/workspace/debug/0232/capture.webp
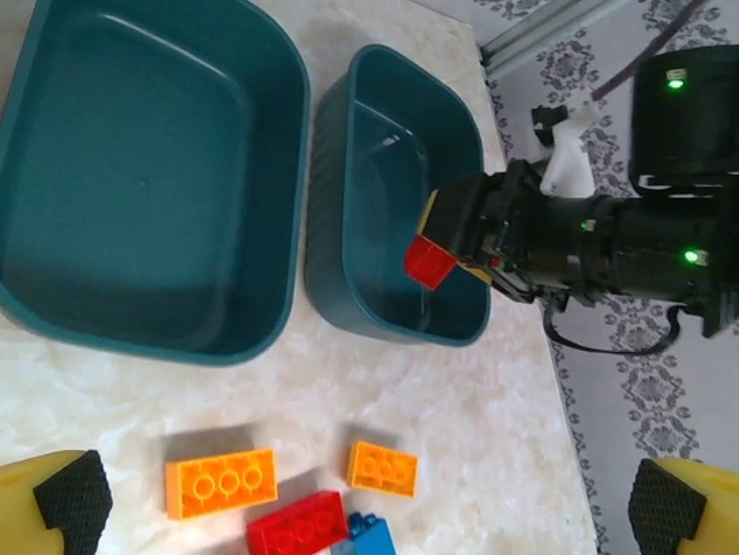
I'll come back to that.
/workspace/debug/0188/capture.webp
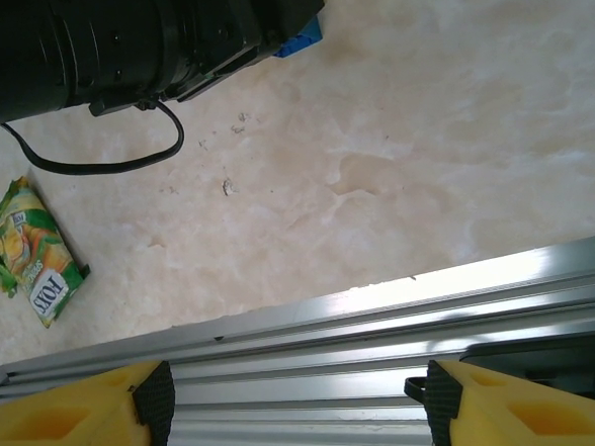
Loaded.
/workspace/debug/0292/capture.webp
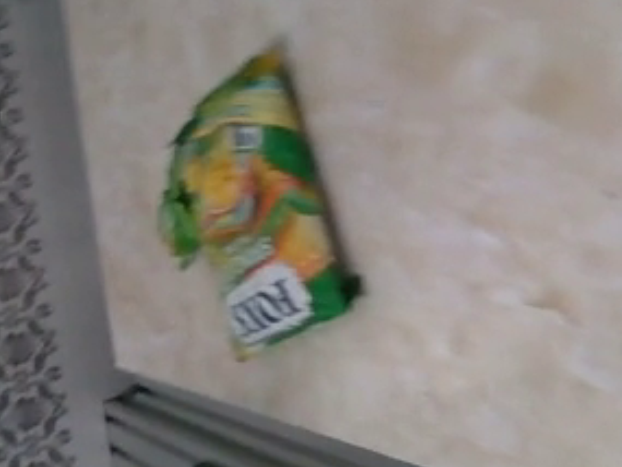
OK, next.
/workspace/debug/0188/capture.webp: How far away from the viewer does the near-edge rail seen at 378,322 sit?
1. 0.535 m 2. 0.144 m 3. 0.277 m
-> 3
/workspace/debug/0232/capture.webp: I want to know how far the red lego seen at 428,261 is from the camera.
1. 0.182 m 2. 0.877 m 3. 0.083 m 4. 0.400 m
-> 4
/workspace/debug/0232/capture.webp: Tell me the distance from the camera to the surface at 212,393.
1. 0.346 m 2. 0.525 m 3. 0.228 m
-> 1
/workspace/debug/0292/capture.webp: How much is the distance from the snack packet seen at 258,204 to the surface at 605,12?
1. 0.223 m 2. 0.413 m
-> 1
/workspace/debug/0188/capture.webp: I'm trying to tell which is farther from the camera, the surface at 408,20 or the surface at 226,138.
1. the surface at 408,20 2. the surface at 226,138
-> 2
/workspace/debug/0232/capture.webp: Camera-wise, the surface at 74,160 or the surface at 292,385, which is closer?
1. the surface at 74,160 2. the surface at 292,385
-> 1
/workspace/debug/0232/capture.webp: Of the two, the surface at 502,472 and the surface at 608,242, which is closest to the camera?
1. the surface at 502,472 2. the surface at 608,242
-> 2
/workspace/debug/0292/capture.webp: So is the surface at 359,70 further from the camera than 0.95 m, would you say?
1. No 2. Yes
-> 1
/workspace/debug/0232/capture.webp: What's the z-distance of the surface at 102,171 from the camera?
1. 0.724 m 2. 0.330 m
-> 2
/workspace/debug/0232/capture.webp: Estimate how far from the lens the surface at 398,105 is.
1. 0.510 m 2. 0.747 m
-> 1
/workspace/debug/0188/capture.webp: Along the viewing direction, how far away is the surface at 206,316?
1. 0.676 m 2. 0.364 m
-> 2
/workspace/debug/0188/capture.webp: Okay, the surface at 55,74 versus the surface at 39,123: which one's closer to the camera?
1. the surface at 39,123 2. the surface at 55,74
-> 2
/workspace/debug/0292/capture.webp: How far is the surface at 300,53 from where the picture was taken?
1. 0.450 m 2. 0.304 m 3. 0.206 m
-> 1
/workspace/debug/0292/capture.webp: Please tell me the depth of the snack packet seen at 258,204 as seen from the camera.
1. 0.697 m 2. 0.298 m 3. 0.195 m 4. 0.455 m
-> 4
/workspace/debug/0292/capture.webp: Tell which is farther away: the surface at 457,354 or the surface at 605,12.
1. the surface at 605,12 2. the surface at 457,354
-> 2
